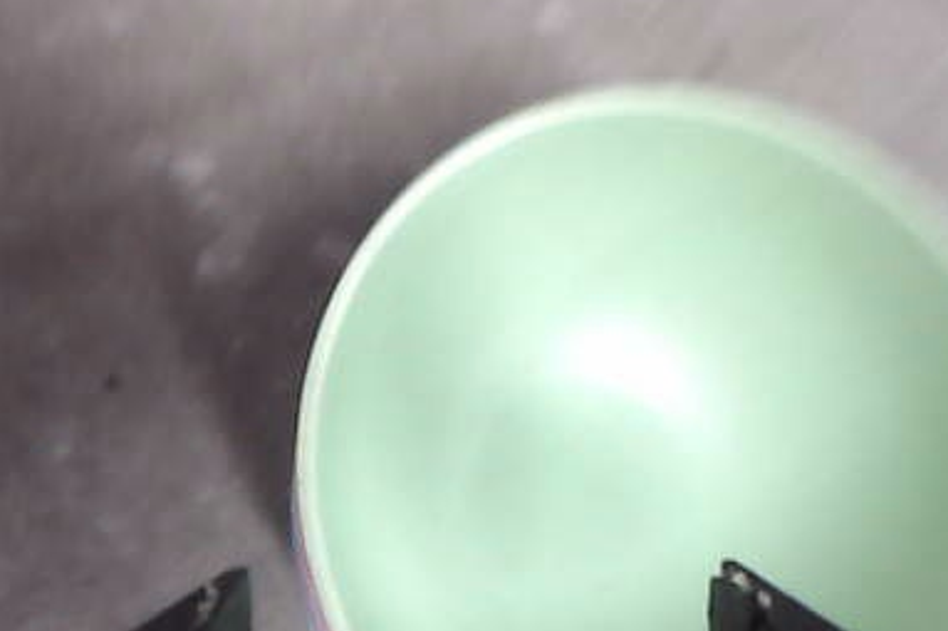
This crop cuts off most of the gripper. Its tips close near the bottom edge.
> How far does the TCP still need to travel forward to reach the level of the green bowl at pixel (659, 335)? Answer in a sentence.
The axial distance from the jaws to the green bowl at pixel (659, 335) is 7.1 in.
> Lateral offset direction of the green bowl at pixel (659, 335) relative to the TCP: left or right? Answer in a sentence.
In this image, the green bowl at pixel (659, 335) sits on the gripper's right.
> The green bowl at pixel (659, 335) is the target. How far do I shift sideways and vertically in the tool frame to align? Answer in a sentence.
To center the green bowl at pixel (659, 335) on the tool axis, the gripper moves 1.9 in right and 1.0 in down.
